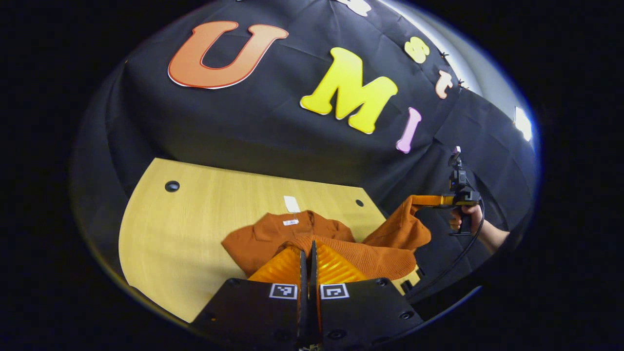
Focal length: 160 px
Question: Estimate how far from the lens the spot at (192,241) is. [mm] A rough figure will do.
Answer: 294 mm

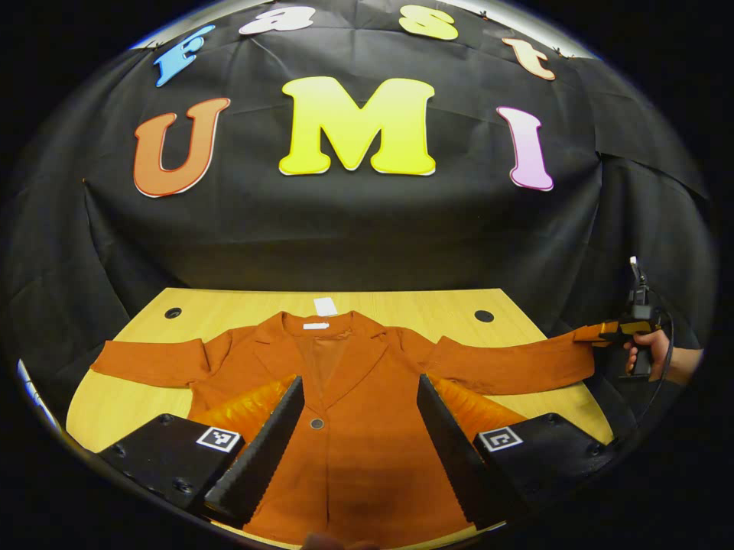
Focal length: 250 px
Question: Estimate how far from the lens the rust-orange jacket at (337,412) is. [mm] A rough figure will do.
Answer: 309 mm

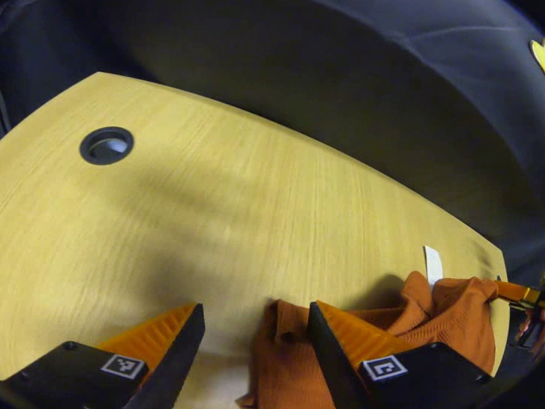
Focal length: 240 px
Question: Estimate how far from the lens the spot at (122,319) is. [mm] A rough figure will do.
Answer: 137 mm

